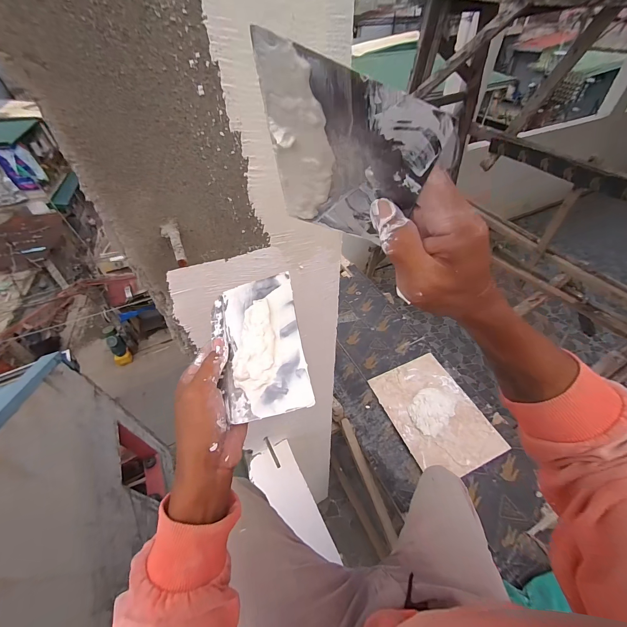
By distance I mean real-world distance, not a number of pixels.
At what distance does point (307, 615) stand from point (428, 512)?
0.325 m

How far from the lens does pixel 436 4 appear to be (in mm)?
1506

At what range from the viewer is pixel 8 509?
1.460 metres

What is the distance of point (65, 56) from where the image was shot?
0.716 ft

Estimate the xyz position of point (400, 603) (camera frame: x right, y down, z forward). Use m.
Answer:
(0.131, 0.436, 0.438)

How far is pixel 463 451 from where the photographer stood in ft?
3.855

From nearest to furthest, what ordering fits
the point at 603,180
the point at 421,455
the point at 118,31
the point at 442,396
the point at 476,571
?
the point at 118,31, the point at 476,571, the point at 421,455, the point at 442,396, the point at 603,180

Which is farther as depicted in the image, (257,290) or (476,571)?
(476,571)

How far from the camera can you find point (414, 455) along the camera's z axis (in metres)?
1.178

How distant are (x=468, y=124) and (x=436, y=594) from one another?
8.706 ft

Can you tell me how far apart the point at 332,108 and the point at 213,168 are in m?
0.219

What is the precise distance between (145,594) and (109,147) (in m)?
0.374

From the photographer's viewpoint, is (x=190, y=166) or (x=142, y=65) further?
(x=190, y=166)

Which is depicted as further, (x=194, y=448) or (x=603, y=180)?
(x=603, y=180)

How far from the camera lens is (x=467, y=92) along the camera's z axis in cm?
197.1

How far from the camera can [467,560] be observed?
537mm

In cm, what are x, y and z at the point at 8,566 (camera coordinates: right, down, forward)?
(-142.2, 117.9, 136.1)

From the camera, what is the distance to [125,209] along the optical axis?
29.8 cm

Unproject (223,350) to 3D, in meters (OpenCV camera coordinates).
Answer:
(-0.089, 0.037, 0.291)

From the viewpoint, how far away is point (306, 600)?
43.9cm

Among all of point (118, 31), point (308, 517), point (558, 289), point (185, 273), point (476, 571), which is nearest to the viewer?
point (118, 31)

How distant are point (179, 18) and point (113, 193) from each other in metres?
0.156

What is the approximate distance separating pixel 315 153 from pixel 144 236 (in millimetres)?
241
